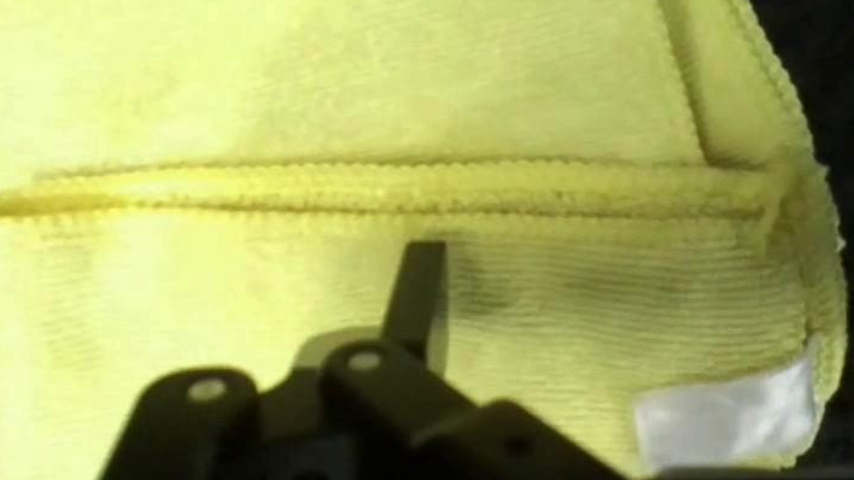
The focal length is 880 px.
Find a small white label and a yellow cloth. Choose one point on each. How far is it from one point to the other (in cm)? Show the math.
Small white label: pixel (723, 422), depth ≈ 17.0 cm
Yellow cloth: pixel (405, 36), depth ≈ 15.9 cm
Difference across the image ≈ 9.4 cm
Depth difference = 17.0 - 15.9 = 1.1 cm
Straight-line distance = √(difference across the image² + depth difference²) = √(9.4² + 1.1²) = 9.5 cm
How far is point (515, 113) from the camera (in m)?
0.162
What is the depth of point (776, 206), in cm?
16.4
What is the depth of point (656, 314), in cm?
16.4
